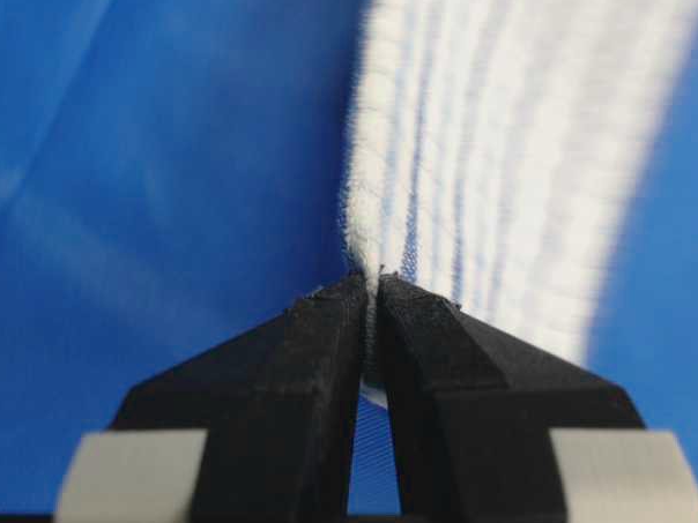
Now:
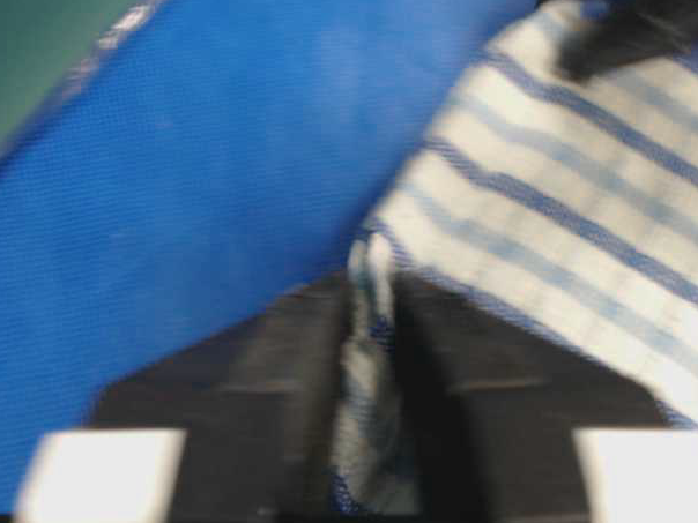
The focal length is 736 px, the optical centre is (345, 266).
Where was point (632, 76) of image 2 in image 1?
out of view
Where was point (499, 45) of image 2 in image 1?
out of view
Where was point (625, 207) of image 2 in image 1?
out of view
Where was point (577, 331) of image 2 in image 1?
out of view
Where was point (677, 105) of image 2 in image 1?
out of view
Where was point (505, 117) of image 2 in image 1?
out of view
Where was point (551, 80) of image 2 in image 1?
out of view
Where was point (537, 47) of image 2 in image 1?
out of view
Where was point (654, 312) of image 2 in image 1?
out of view
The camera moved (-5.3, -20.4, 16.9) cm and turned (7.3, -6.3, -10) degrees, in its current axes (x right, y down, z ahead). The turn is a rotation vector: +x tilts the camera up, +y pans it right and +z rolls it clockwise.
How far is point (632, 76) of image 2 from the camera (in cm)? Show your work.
Same point in image 1: out of view, so can't triangulate
Depth ≈ 18.5 cm
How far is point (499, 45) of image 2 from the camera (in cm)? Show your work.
Same point in image 1: out of view, so can't triangulate
Depth ≈ 18.3 cm
